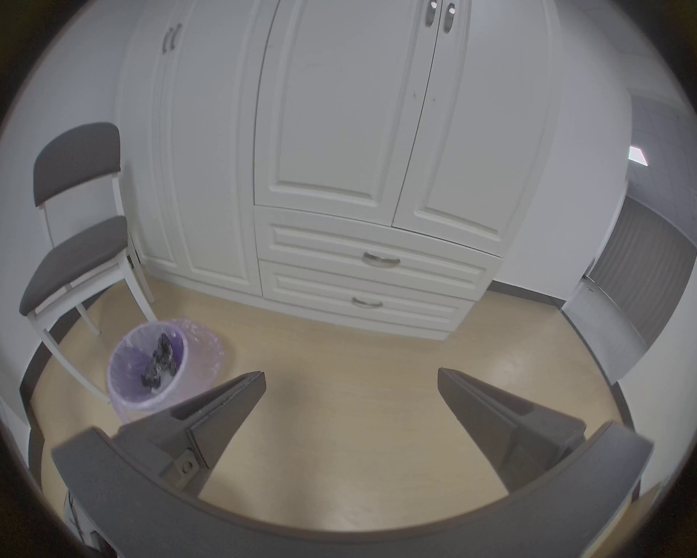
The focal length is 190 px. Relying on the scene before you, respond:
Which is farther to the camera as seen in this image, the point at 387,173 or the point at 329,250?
the point at 329,250

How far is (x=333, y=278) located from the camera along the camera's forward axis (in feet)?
2.026

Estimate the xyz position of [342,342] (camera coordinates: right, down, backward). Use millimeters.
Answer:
(-24, 241, -699)

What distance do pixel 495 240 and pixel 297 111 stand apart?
649mm

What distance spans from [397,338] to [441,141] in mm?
700

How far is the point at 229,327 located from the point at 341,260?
515 millimetres

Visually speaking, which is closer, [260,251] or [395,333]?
[260,251]

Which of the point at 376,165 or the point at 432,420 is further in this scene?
the point at 432,420

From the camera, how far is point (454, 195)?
0.429m

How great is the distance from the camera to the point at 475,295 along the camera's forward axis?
0.604 meters

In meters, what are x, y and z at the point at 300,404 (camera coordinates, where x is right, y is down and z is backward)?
(-0.142, 0.372, -0.487)

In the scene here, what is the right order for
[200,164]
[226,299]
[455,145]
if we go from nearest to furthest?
[455,145] < [200,164] < [226,299]

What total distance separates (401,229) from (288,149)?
0.365 m

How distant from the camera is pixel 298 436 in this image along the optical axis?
0.411 meters

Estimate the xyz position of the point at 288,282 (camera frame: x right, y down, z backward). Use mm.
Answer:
(-215, 12, -651)

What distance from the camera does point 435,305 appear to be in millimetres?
646

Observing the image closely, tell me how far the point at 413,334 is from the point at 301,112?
84.4 centimetres

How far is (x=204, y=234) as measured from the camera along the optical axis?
1.838 feet

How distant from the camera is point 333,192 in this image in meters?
0.461

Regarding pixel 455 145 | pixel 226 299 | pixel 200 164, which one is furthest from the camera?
pixel 226 299

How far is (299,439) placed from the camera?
1.327 ft

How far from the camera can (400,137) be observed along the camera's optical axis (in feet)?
1.204

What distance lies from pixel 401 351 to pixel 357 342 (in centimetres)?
18.1
